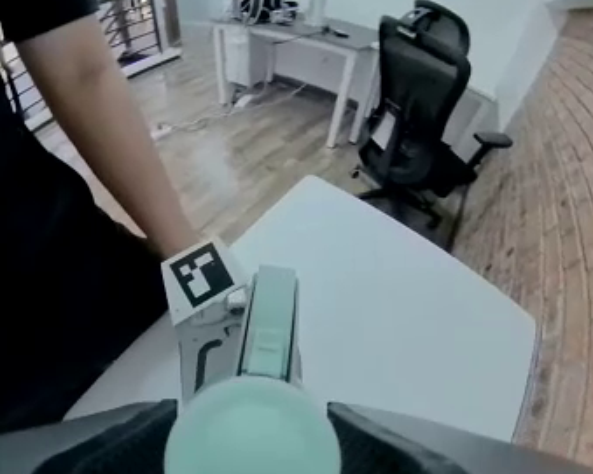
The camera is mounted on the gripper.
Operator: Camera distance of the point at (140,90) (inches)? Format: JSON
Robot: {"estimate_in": 100.6}
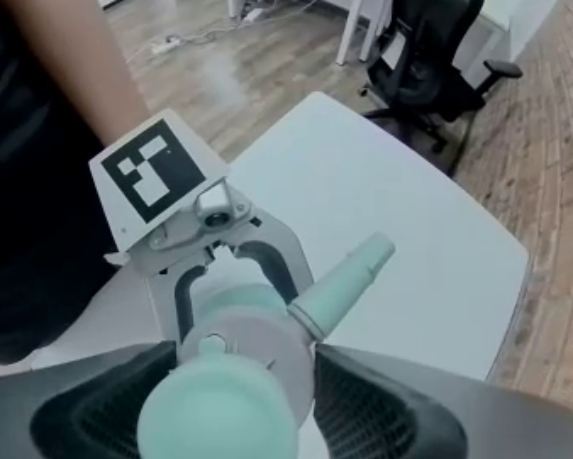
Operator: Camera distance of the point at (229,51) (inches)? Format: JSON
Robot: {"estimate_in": 67.8}
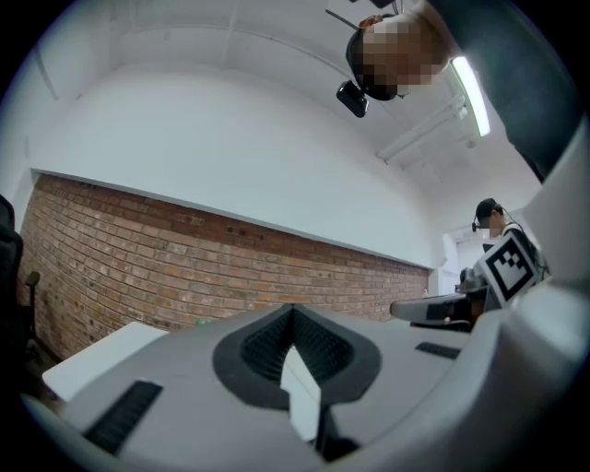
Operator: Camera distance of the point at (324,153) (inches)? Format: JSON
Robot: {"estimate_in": 41.7}
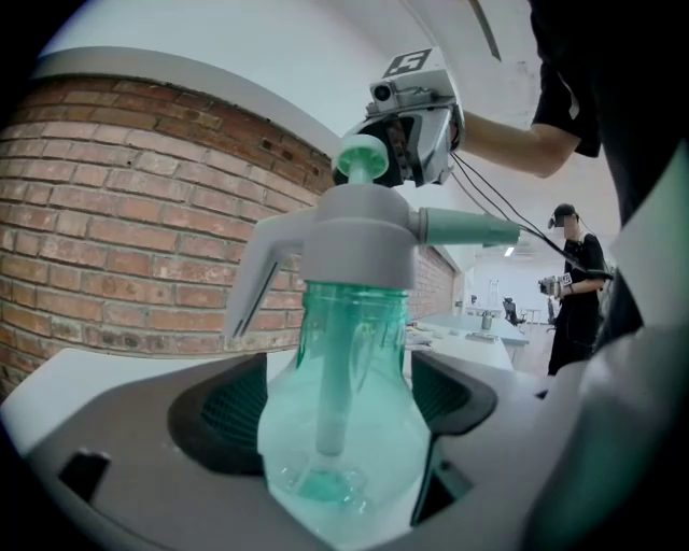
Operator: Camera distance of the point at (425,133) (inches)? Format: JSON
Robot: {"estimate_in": 3.5}
